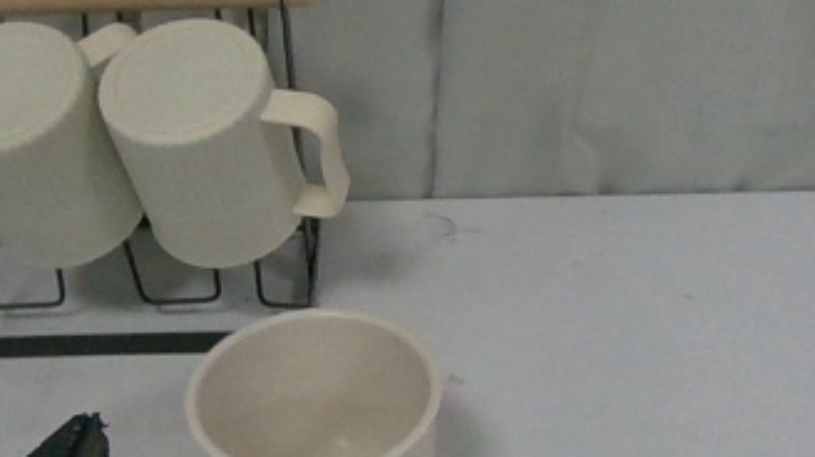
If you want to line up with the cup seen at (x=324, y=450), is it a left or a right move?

left

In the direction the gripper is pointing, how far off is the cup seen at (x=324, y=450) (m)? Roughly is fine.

0.25 metres

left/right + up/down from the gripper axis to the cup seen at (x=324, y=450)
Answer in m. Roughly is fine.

left 0.04 metres; down 0.25 metres

